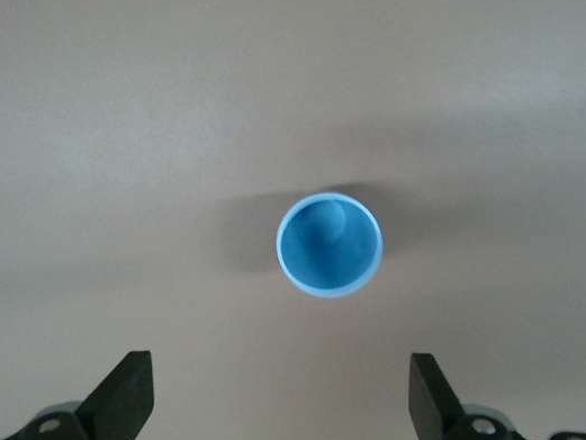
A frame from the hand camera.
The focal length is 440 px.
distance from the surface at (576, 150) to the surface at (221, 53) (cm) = 35.1
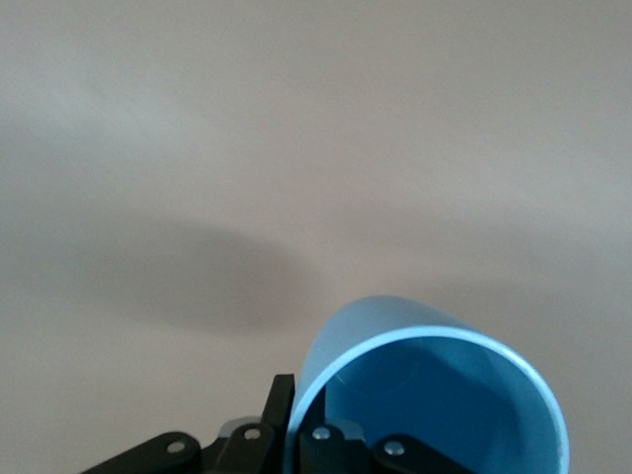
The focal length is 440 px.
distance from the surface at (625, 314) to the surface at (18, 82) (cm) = 45.9
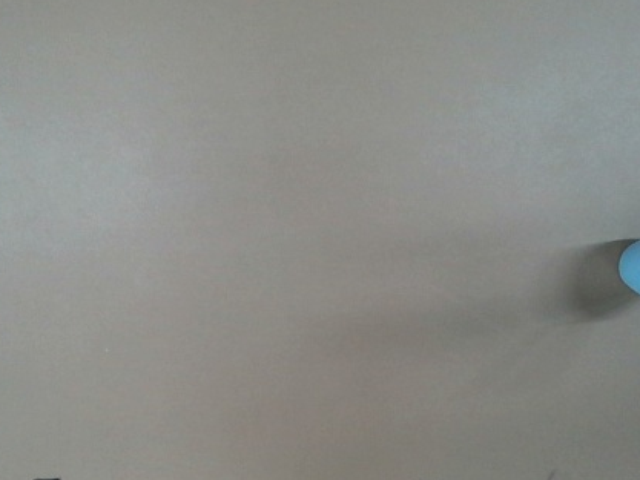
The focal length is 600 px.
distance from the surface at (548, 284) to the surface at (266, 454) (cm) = 34.7
